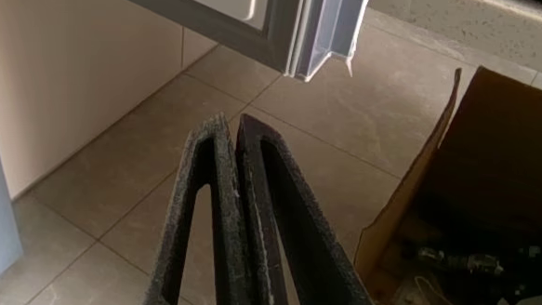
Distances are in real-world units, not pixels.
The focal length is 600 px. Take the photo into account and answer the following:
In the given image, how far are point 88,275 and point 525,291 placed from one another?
822mm

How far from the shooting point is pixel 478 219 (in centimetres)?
130.1

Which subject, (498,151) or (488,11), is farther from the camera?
(498,151)

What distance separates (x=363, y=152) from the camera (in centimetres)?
156.0

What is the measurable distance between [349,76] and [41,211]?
939mm

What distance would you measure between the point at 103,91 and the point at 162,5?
2.840 ft

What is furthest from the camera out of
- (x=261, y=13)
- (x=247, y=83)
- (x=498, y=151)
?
(x=247, y=83)

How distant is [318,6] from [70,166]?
42.67 inches

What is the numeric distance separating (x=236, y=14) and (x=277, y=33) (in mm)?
35

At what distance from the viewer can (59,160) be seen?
1279 millimetres

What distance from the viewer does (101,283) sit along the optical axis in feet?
3.903

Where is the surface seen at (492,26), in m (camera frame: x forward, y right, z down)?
(0.491, 0.168, -0.097)

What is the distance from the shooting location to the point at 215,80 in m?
1.676

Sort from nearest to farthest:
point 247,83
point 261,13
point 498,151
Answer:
point 261,13, point 498,151, point 247,83

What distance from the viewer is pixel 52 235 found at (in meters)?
1.241

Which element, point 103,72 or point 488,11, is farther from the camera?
point 103,72

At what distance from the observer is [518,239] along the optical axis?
1.256 meters

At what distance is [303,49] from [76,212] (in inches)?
38.43

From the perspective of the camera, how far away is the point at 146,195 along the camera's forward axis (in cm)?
136.1

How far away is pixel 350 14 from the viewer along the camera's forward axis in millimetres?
459

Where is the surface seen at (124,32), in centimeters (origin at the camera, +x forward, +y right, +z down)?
(127.2, -32.0, -26.2)

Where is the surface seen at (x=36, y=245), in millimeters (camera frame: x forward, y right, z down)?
(1220, -498, 197)

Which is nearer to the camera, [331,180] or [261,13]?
[261,13]
